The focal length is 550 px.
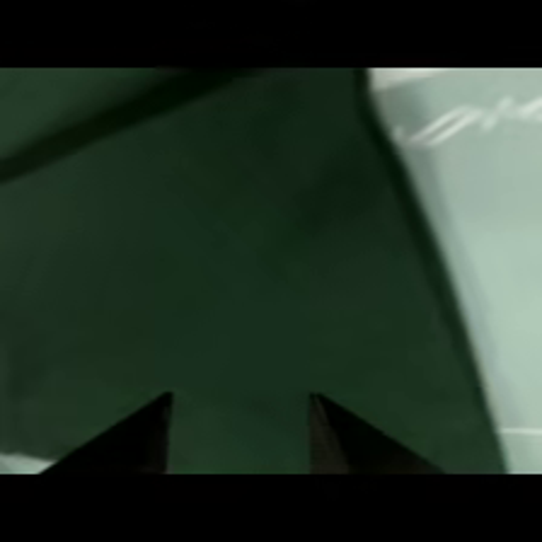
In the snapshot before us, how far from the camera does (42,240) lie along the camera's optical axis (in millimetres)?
303

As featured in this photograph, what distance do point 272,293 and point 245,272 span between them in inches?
0.61

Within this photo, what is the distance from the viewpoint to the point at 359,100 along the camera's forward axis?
0.202 metres

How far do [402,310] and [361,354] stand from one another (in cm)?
2.8

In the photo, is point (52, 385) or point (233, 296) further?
point (52, 385)

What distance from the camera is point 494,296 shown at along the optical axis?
203 millimetres

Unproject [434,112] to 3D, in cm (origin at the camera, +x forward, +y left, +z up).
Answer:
(19.5, -7.0, 6.6)

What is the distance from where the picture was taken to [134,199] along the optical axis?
0.261 meters

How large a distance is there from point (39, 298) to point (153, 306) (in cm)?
8.2

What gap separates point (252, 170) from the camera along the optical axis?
22.7 cm

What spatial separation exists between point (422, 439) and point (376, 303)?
0.210 ft

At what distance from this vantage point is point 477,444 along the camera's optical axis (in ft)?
0.742

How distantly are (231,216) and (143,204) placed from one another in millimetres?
46

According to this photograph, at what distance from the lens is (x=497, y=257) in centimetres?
19.8

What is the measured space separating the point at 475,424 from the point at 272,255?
0.353ft

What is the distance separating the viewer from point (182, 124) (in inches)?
9.26

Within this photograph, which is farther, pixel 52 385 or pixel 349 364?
pixel 52 385

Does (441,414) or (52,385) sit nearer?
(441,414)

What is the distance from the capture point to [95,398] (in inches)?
13.37

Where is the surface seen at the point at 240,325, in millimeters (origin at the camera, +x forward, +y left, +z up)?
(263, -3, -12)

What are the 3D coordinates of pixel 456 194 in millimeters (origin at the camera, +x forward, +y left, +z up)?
(199, -79, 38)
